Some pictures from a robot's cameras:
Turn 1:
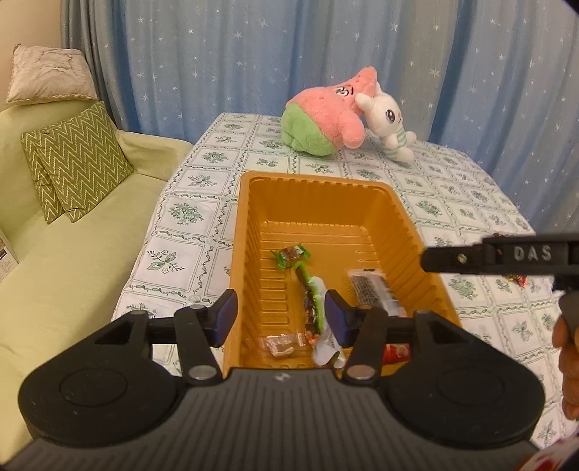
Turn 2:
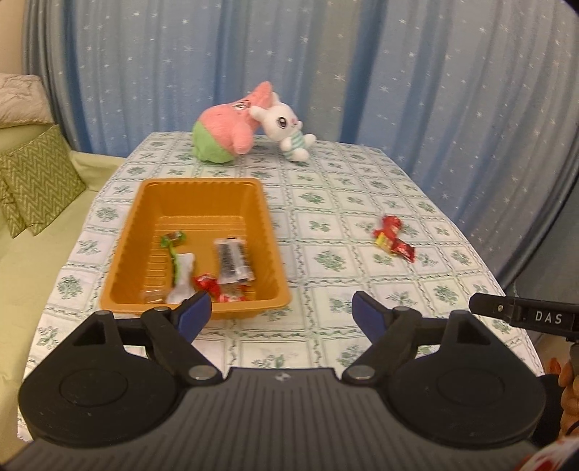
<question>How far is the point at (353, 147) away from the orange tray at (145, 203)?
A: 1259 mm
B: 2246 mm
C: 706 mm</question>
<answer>C: 706 mm</answer>
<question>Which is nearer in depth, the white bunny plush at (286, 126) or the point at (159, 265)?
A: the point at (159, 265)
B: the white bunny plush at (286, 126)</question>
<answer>A: the point at (159, 265)</answer>
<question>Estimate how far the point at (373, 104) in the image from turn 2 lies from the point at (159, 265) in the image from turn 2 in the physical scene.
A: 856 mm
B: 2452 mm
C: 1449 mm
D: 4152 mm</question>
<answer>A: 856 mm</answer>
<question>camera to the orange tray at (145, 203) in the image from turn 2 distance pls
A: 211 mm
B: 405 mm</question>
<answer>B: 405 mm</answer>
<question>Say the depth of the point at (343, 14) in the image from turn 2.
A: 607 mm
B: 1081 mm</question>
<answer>A: 607 mm</answer>
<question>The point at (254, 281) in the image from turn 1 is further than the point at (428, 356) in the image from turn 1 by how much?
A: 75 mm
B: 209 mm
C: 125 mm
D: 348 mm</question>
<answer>B: 209 mm</answer>
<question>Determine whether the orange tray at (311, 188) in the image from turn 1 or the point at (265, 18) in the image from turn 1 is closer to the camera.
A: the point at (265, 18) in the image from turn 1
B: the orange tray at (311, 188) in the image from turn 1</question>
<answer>B: the orange tray at (311, 188) in the image from turn 1</answer>
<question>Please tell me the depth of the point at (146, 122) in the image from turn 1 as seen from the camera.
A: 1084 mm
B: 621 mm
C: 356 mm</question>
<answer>A: 1084 mm</answer>
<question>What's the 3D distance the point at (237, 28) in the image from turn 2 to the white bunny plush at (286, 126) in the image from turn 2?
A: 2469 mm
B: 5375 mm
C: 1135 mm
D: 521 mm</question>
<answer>D: 521 mm</answer>
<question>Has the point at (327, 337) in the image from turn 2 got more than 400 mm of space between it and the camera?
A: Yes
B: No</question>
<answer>B: No</answer>
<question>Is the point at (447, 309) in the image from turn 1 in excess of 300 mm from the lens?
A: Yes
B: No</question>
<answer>B: No</answer>
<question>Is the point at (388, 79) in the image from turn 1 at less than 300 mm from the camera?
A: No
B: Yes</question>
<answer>A: No</answer>
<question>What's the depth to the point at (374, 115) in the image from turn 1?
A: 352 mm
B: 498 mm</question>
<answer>B: 498 mm</answer>
